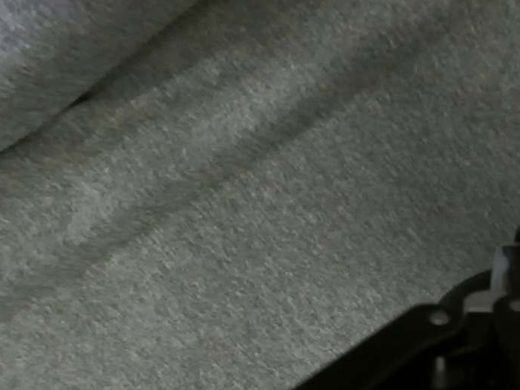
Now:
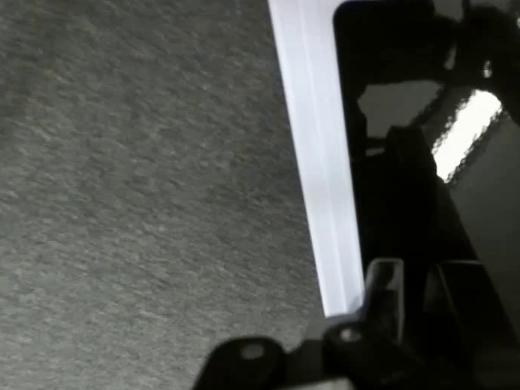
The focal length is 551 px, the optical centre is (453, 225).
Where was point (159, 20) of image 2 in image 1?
out of view
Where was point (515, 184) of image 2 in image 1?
out of view
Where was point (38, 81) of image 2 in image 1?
[459, 21]
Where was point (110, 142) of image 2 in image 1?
[474, 81]
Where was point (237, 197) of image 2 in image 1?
out of view
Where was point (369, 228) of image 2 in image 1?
out of view
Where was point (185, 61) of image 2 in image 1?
out of view
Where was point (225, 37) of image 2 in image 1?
out of view
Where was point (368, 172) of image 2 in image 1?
out of view
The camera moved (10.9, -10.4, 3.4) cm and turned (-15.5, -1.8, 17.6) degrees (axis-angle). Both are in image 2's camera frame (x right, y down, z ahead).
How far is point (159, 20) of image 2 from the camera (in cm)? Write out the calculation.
In image 1: out of view, so can't triangulate
Estimated depth ≈ 18.1 cm
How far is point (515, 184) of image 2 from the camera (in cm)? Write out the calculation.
In image 1: out of view, so can't triangulate
Estimated depth ≈ 22.2 cm
